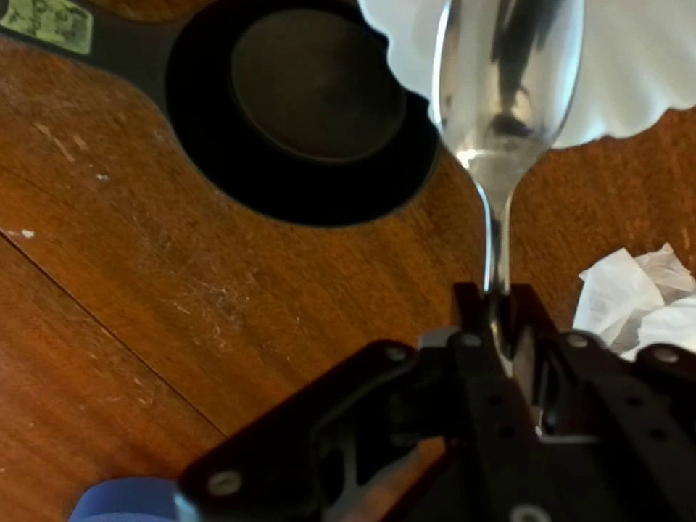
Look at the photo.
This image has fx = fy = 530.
In camera coordinates, point (338,59) has a depth of 208 millimetres.
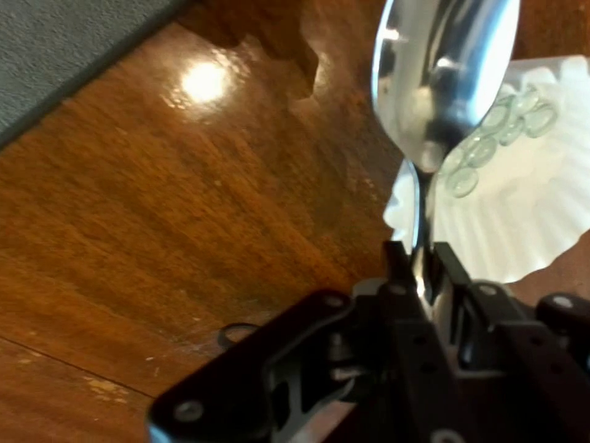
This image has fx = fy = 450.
In camera coordinates, the table @ (183,215) has a depth of 237 millimetres.
